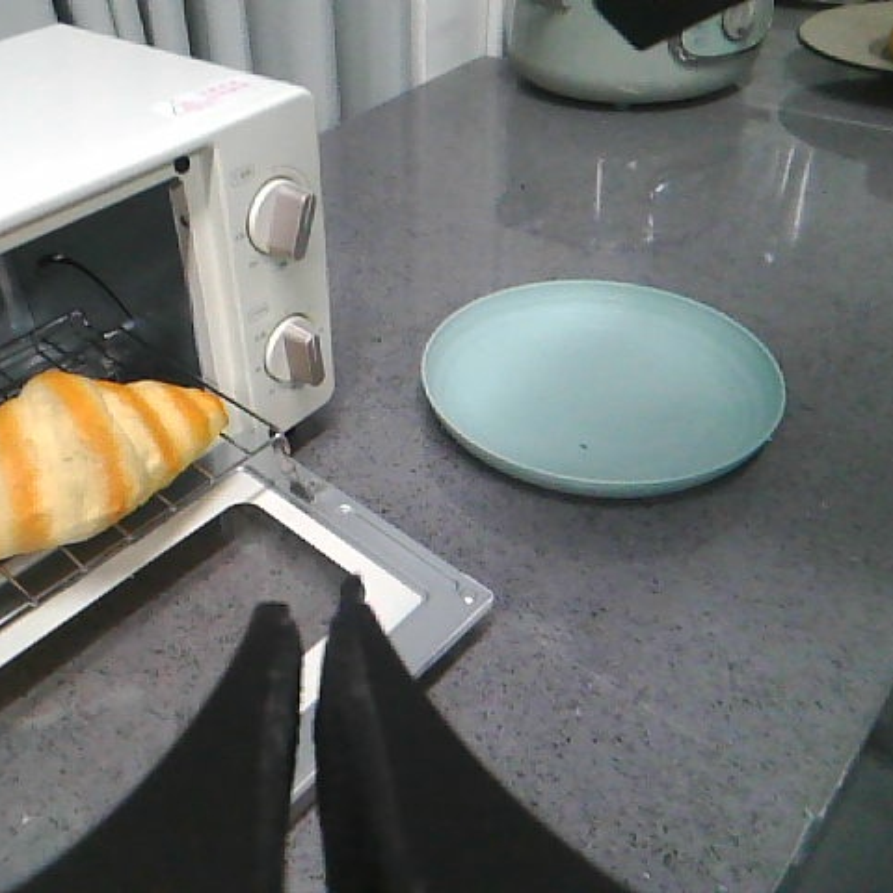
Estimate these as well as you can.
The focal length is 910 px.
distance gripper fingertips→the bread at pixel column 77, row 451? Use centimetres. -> 26.1 cm
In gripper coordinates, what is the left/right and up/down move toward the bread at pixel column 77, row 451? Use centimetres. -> 8.9 cm to the left, 7.0 cm down
